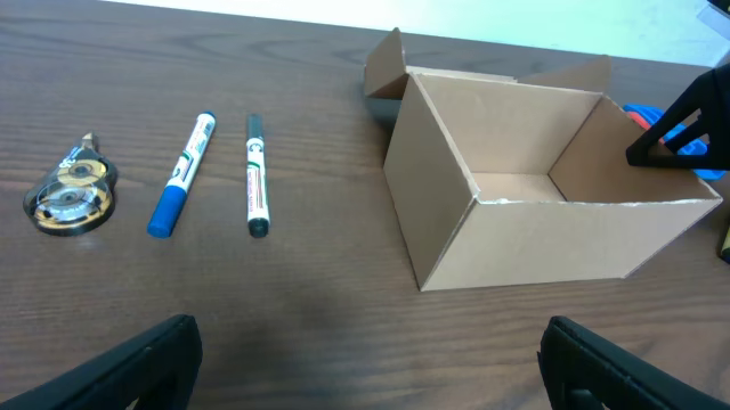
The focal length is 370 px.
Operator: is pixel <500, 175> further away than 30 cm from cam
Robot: yes
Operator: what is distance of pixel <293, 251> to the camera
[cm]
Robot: 27.0 cm
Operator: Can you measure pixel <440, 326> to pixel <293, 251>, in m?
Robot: 0.116 m
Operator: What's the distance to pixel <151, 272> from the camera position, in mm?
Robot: 238 mm
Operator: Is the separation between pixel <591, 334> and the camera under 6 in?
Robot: yes
